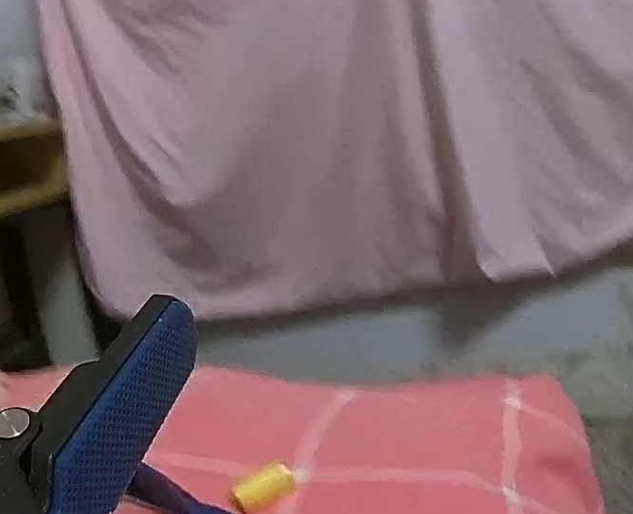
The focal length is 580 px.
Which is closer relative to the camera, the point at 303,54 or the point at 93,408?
the point at 93,408

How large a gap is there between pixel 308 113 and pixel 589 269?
584 millimetres

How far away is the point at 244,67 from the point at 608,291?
79.1cm

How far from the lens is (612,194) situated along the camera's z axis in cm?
90.1

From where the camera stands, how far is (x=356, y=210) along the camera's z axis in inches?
41.34

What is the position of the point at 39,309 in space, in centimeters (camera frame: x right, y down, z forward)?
(-73.0, 16.7, 141.2)

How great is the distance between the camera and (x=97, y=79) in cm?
110.4

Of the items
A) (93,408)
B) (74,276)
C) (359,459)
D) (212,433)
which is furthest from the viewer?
(74,276)

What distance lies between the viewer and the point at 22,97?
112.0cm

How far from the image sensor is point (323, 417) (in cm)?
33.6

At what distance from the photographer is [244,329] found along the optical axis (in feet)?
4.034

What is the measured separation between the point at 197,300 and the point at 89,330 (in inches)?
14.54

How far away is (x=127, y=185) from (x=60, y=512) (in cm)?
116.0

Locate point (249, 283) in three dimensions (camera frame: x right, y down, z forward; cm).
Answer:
(-13.4, 5.5, 116.5)

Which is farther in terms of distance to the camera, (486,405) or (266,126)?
(266,126)

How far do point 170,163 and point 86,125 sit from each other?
21.5 cm

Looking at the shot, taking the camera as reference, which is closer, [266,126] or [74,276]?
[266,126]

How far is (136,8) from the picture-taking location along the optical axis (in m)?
1.061

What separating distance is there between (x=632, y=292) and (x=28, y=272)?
138.6 cm

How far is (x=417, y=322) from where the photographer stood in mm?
1104

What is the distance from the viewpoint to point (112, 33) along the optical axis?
1.091 meters

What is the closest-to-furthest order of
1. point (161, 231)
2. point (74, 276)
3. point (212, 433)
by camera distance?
point (212, 433), point (161, 231), point (74, 276)

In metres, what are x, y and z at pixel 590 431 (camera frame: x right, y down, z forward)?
(0.521, 0.373, 1.042)
